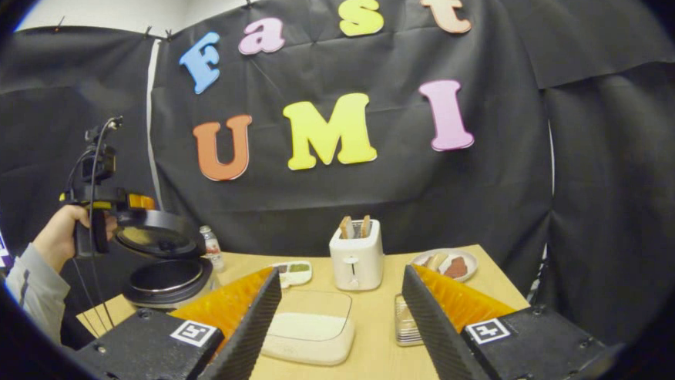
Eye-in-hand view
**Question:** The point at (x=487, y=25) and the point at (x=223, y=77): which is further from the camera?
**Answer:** point at (x=223, y=77)

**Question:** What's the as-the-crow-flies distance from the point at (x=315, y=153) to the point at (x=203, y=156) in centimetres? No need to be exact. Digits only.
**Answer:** 53

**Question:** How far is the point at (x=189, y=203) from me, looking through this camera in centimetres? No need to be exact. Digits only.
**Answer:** 105

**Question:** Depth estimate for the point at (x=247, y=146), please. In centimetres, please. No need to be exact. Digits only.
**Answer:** 101

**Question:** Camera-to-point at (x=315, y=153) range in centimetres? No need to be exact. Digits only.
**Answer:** 98

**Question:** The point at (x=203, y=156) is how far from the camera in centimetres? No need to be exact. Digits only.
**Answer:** 103

